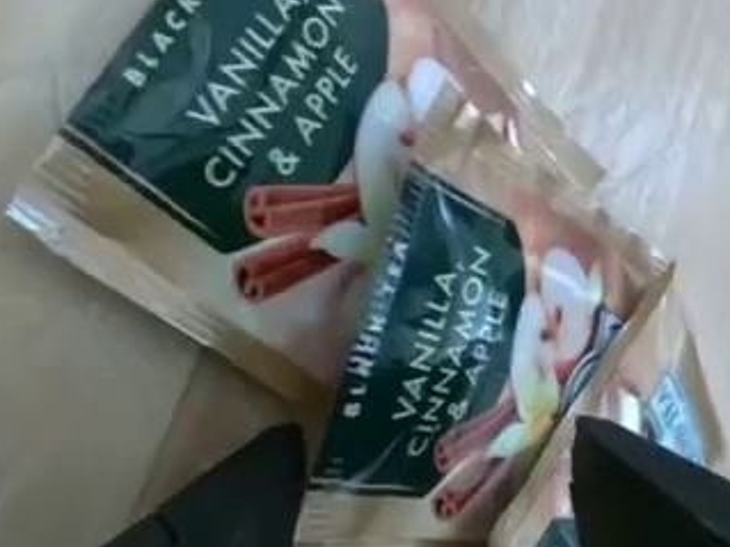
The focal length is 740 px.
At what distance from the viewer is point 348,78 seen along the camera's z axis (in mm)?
97

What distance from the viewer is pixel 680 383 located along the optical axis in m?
0.13

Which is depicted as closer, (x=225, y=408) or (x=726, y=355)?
(x=225, y=408)

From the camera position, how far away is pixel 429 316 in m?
0.10

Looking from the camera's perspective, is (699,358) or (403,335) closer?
(403,335)

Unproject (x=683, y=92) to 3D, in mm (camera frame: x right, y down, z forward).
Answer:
(56, -32, 133)

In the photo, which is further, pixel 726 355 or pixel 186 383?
pixel 726 355

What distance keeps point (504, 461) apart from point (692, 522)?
0.04m

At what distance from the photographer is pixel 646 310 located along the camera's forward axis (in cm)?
12.6

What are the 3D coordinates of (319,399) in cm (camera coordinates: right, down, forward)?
(-0.6, 1.7, 10.0)

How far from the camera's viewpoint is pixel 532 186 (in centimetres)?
11.3

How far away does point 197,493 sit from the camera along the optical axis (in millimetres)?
79

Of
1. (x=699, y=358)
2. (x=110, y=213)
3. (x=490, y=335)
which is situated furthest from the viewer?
(x=699, y=358)

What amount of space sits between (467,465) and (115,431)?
49 millimetres

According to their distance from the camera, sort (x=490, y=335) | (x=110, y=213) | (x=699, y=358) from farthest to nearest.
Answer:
1. (x=699, y=358)
2. (x=490, y=335)
3. (x=110, y=213)

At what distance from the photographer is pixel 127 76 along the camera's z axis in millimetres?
81

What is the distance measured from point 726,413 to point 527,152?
77mm

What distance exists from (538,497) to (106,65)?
0.09 m

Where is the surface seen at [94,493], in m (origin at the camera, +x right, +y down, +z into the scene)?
(-0.032, 0.026, 0.086)

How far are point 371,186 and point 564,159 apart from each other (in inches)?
1.45

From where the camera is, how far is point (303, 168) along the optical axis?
9.4 centimetres

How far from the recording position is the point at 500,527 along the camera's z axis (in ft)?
0.36

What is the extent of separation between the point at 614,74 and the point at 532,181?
27mm
